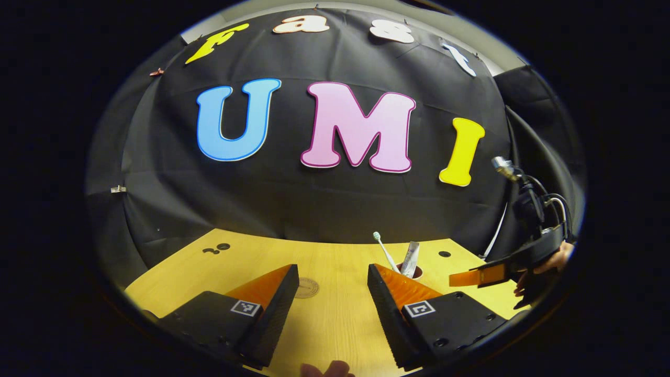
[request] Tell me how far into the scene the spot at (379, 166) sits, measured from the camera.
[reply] Depth: 0.519m.
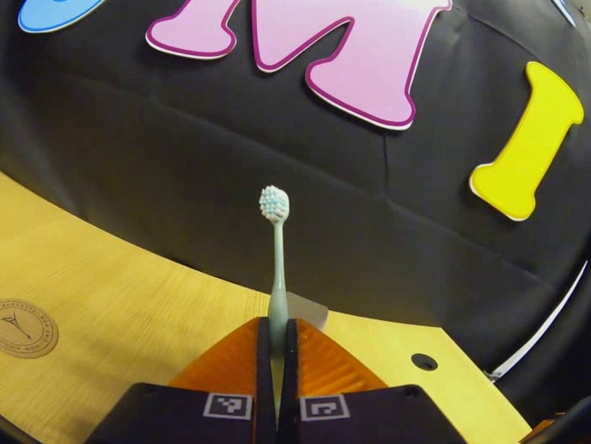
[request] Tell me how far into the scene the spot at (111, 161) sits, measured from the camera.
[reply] Depth: 0.328m.
